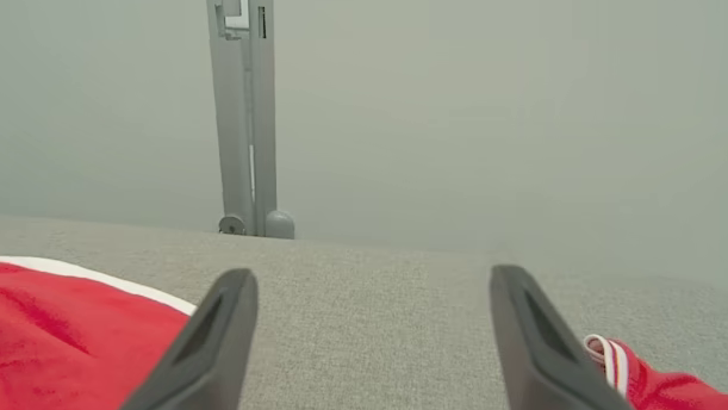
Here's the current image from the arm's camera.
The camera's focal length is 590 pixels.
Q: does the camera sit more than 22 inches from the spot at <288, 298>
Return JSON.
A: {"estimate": false}
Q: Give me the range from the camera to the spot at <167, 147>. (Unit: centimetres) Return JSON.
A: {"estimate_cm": 67.8}
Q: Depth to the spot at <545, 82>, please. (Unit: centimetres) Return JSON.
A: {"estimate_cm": 63.8}
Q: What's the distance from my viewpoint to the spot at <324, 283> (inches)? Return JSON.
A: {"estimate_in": 15.3}
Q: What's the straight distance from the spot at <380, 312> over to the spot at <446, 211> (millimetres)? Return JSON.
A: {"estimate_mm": 354}
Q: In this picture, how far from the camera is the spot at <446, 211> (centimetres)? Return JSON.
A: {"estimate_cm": 70.1}
